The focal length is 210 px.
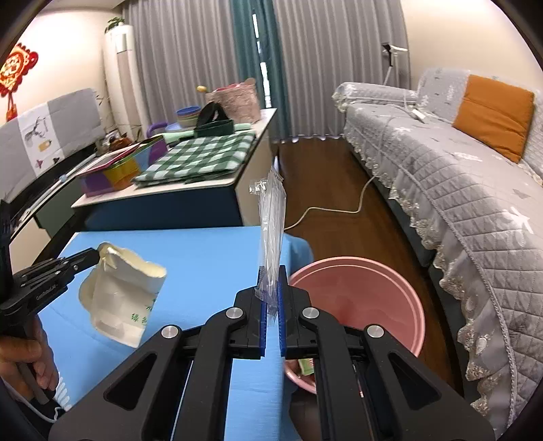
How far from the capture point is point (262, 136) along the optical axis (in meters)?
0.678

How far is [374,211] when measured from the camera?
2.917 feet

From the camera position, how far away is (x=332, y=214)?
91.2 cm

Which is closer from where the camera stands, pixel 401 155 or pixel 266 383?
pixel 266 383

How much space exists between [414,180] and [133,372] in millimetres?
746

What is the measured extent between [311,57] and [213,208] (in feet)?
6.466

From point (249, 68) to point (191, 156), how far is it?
1728 millimetres

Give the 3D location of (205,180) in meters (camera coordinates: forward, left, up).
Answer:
(0.374, 0.123, 0.079)

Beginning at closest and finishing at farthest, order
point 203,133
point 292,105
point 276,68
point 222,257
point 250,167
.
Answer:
point 222,257 < point 250,167 < point 203,133 < point 276,68 < point 292,105

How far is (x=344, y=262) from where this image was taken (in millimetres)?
358

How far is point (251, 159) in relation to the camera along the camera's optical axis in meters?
0.509

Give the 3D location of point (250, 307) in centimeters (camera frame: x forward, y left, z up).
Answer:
(8.7, 0.9, -3.7)

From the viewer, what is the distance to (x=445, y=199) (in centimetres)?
39.8

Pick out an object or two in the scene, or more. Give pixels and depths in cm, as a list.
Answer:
- pouch (122, 298): 18.4 cm

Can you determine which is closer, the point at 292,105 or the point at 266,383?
the point at 266,383

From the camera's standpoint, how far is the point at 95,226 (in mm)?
467

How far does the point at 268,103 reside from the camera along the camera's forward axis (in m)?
1.859

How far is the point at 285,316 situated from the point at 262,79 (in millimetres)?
2176
